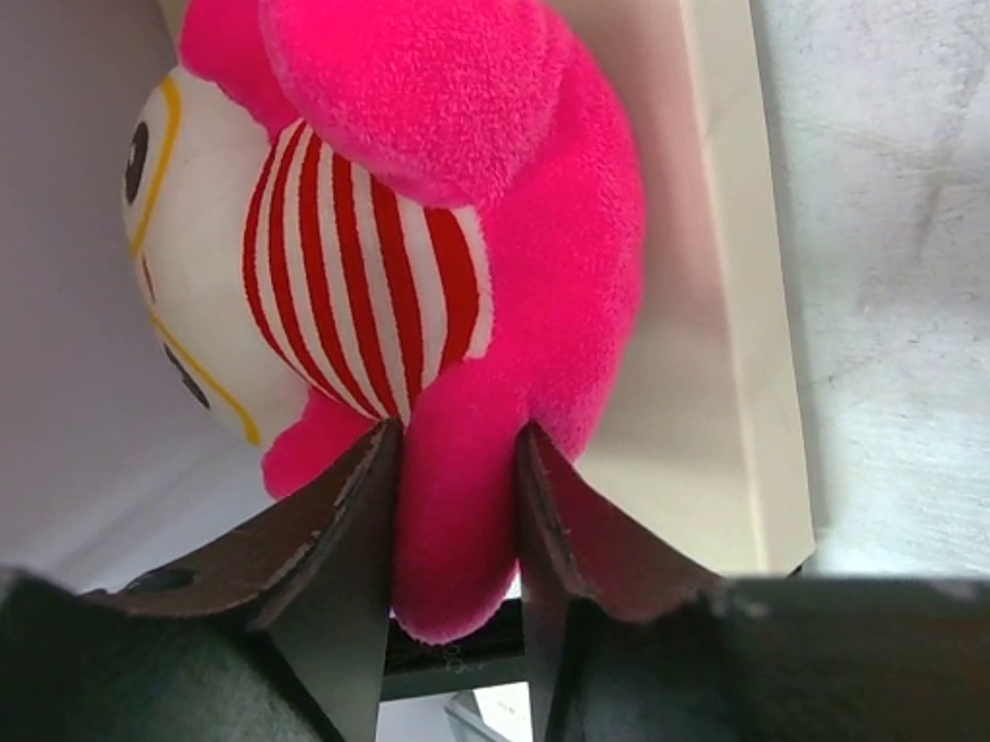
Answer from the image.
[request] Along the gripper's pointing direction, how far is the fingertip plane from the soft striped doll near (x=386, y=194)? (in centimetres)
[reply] 2.8
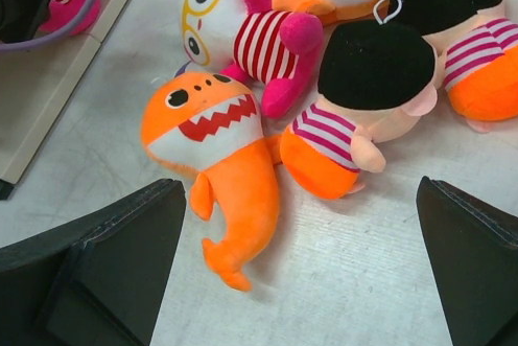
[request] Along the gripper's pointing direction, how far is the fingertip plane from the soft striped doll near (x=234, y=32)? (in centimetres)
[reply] 28.0
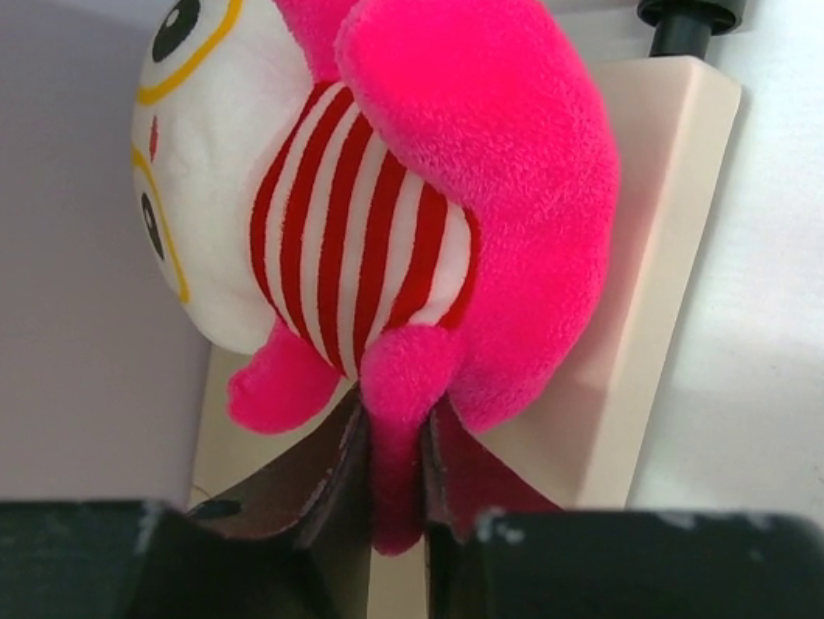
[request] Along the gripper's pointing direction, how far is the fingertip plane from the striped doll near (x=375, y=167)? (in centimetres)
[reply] 2.9
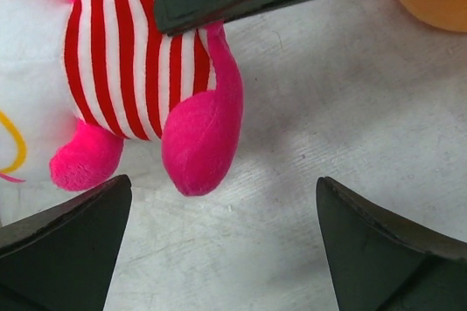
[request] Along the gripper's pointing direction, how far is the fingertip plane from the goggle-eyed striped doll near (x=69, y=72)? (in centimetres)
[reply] 4.2
